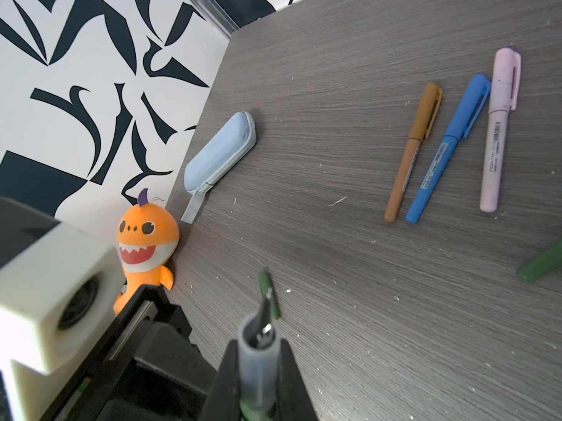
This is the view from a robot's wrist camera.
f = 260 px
The gap from the gripper tips to the pale blue pencil case @ (234, 140) is around 37.5 cm.
For alignment with the pale pink pen @ (506, 74), the direction of travel is right.
Moving straight along its axis, the tool tip reaches the level of the blue pen @ (478, 90) after 18.9 cm.
Measured left/right from the fingertips, the orange-brown pen @ (429, 104) sits 16.6 cm to the right.
The orange-brown pen @ (429, 104) lies ahead of the gripper tips, along the gripper axis, by 21.0 cm.
Lining the jaws up with the blue pen @ (478, 90) requires a translation of 19.3 cm to the right and 7.0 cm up.
The gripper's remaining advance to be level with the pale pink pen @ (506, 74) is 18.5 cm.
